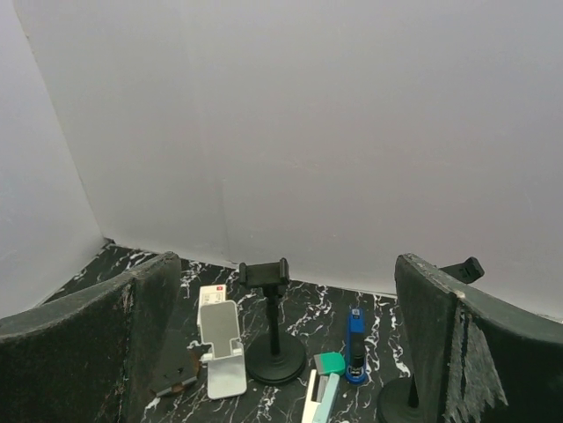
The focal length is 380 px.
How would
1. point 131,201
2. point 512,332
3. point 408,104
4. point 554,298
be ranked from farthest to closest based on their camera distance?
point 131,201
point 554,298
point 408,104
point 512,332

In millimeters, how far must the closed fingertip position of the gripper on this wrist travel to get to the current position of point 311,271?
759

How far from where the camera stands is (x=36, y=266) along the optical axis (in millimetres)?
916

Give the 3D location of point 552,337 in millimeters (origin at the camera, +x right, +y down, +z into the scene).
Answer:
(46, 22, 61)

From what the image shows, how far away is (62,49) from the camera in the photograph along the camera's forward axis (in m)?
0.81

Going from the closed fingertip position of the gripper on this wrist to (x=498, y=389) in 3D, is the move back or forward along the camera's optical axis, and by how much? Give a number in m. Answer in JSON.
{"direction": "back", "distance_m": 0.080}

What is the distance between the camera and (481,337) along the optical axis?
0.248 feet

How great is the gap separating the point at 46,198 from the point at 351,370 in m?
0.78

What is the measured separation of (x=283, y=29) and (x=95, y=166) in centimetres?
58.9

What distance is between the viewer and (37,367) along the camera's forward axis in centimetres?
7.2

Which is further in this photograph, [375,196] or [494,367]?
[375,196]

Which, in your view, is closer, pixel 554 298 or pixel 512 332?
pixel 512 332

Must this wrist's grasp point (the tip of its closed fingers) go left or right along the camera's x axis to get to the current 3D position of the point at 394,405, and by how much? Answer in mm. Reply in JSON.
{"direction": "right", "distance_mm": 181}

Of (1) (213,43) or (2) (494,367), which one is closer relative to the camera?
(2) (494,367)

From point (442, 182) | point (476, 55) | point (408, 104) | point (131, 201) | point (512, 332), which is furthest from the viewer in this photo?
point (131, 201)

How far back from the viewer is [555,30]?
523 millimetres

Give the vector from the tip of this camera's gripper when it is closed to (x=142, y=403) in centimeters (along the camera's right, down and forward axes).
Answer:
(-4.4, 3.9, -3.1)

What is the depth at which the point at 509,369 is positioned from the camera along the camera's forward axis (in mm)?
65

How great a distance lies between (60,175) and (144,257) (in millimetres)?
277

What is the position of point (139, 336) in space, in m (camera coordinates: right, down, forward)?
(-0.041, 0.037, 0.114)

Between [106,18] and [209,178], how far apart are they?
0.36m

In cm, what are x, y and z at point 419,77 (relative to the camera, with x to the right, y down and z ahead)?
(22.7, -22.0, 61.4)

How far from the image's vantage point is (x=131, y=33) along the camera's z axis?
742 mm

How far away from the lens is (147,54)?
0.75 m

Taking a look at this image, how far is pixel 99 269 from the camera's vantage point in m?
0.97

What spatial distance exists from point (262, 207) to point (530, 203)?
0.53 meters

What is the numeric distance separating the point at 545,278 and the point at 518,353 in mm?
824
